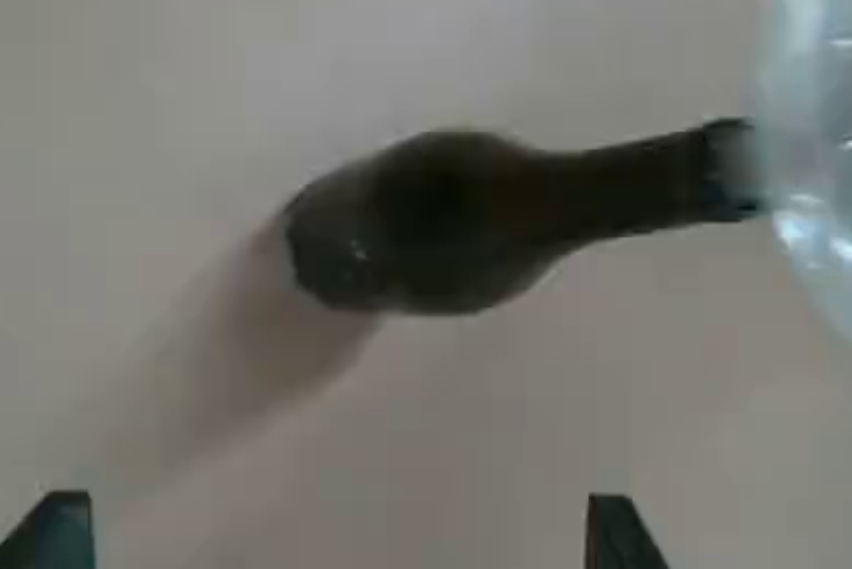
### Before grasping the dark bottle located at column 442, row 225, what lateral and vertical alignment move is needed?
0.026 m right, 0.029 m up

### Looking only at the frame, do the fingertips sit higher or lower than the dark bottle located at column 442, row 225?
lower

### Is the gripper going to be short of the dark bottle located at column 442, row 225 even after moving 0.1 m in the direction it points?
yes

